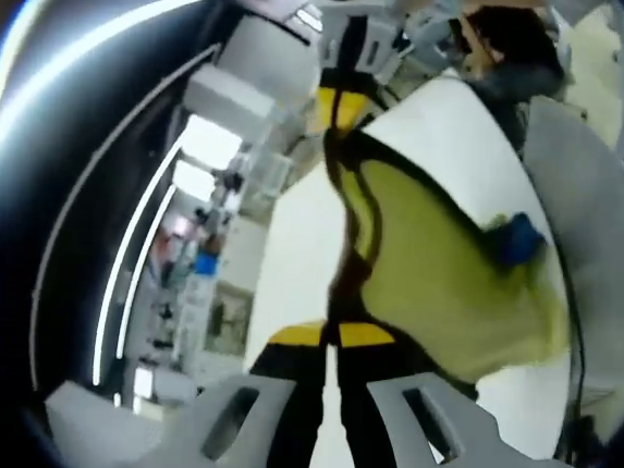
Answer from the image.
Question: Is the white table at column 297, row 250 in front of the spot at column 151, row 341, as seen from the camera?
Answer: yes

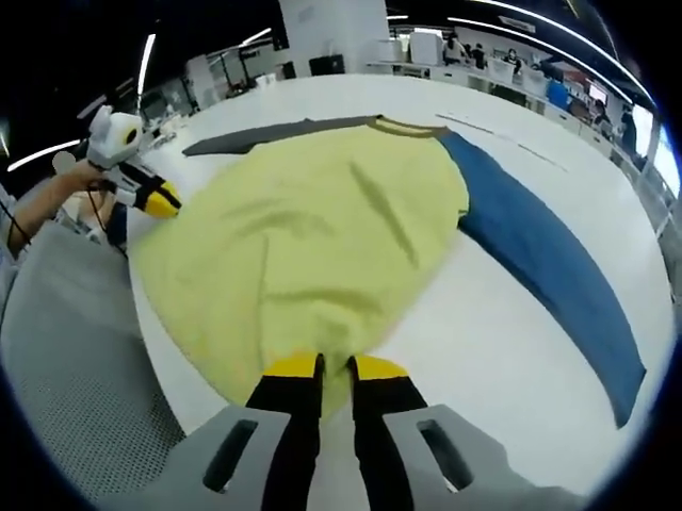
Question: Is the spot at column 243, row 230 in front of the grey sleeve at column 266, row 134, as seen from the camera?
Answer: yes

